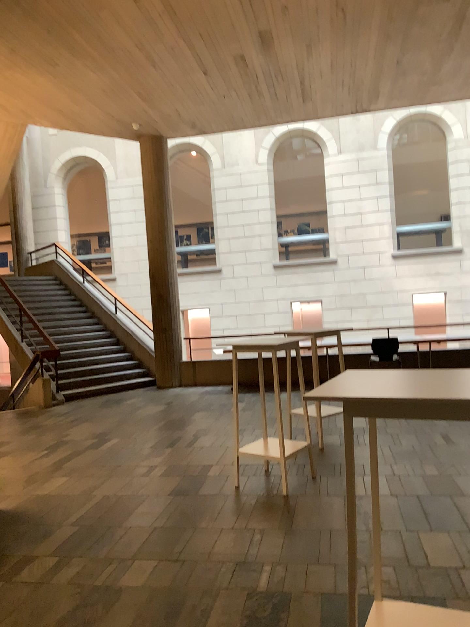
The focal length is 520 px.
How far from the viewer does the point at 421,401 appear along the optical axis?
1.51 m

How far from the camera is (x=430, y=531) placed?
3.19 metres

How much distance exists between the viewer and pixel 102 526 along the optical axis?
3586 mm

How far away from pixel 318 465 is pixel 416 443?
1.06m

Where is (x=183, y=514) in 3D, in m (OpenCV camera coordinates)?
(-0.37, 1.44, 3.70)

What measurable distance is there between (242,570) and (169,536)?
2.23ft

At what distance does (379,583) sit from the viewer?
2605 mm

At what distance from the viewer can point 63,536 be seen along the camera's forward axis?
3465 mm

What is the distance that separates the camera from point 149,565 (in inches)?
118

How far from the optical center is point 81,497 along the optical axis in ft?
13.7

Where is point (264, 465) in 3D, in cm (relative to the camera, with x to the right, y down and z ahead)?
(25, 136, 461)

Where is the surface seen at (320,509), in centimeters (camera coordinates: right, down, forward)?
(59, 137, 362)

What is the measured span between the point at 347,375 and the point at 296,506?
2094mm

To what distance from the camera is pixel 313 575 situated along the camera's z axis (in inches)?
109

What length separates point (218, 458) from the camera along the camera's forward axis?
4973 mm
